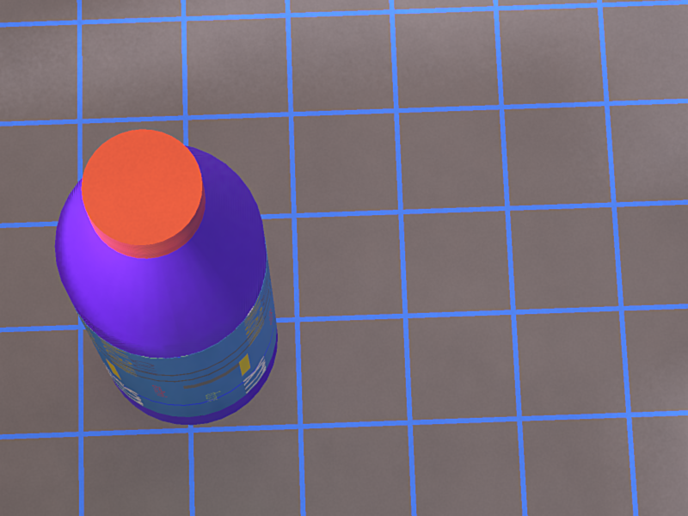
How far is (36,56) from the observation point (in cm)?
71.8

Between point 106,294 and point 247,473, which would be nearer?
point 106,294

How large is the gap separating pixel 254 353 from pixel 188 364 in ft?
0.138

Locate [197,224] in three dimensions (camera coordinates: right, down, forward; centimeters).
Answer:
(-3.7, -0.9, 53.3)

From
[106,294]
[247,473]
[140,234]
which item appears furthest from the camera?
[247,473]

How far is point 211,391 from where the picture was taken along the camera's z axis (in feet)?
2.104

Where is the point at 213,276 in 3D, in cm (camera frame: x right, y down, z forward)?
(-3.4, 0.5, 55.7)

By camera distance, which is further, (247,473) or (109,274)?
(247,473)

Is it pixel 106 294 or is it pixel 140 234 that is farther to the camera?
pixel 106 294

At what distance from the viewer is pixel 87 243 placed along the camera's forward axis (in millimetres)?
552

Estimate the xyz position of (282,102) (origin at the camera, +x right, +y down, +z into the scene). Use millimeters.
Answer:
(-21, -52, 714)

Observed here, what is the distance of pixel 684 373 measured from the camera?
690mm

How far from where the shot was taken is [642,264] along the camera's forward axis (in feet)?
2.296

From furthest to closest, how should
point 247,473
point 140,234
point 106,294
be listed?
point 247,473 > point 106,294 > point 140,234

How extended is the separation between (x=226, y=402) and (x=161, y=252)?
0.470 ft

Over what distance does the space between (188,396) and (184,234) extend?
0.123 meters

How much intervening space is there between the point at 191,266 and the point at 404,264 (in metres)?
0.162

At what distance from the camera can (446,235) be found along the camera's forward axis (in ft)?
2.304

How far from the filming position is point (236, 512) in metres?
0.679

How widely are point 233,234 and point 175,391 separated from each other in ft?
0.288

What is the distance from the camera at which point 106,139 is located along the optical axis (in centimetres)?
71.1

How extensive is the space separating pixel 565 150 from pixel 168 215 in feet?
0.727

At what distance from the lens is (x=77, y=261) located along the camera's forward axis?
22.08 inches
